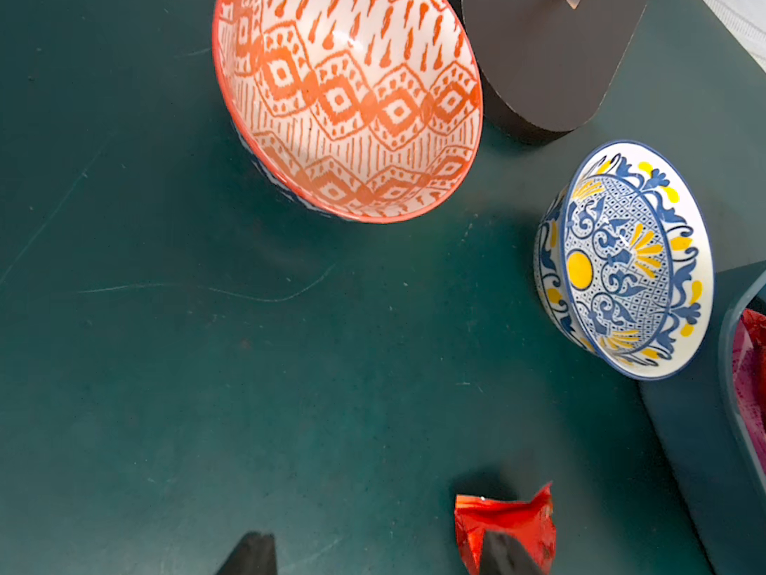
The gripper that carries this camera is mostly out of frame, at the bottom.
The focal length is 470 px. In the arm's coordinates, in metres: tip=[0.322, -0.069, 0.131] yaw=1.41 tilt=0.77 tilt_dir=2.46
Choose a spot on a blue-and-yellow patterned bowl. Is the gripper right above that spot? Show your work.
Blue-and-yellow patterned bowl: pixel (623, 275)
Going straight down, the gripper lands at: (258, 472)
Gap right in the picture ≈ 0.203 m
Gap up in the picture ≈ 0.095 m
Picture right, in the arm's axes = (cos(yaw), sin(yaw)) = (cos(1.41), sin(1.41)) = (0.160, 0.987)
Picture up, in the arm's axes = (-sin(yaw), cos(yaw)) = (-0.987, 0.160)
Move = gap right · picture right + gap up · picture up = 0.203 · (0.160, 0.987) + 0.095 · (-0.987, 0.160) = (-0.061, 0.216) m
Goal = tip + move = (0.322, -0.069) + (-0.061, 0.216) = (0.261, 0.147) m
Length of the move = √((-0.061)² + 0.216²) = 0.224 m
Lined up (within 0.02 m)? 0.224 ≥ 0.02, so no
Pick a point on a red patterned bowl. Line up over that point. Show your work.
Red patterned bowl: pixel (342, 52)
Going straight down, the gripper lands at: (258, 472)
Gap right in the picture ≈ 0.025 m
Gap up in the picture ≈ 0.177 m
Picture right, in the arm's axes = (cos(yaw), sin(yaw)) = (cos(1.41), sin(1.41)) = (0.160, 0.987)
Picture up, in the arm's axes = (-sin(yaw), cos(yaw)) = (-0.987, 0.160)
Move = gap right · picture right + gap up · picture up = 0.025 · (0.160, 0.987) + 0.177 · (-0.987, 0.160) = (-0.171, 0.053) m
Goal = tip + move = (0.322, -0.069) + (-0.171, 0.053) = (0.151, -0.016) m
Length of the move = √((-0.171)² + 0.053²) = 0.179 m
Lined up before moving (within 0.02 m)? 0.179 ≥ 0.02, so no
